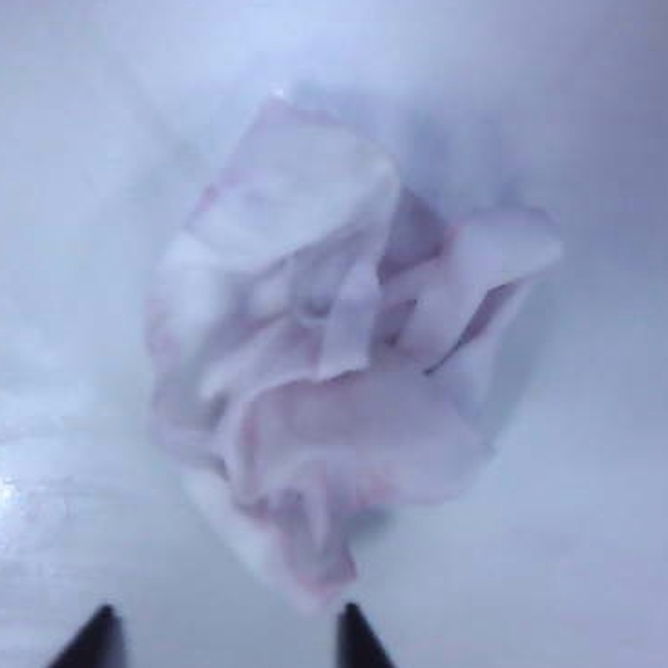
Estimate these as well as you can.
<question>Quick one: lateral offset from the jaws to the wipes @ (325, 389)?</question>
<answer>Right 1 centimeter</answer>
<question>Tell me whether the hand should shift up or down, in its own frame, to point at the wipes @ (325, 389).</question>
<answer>Down</answer>
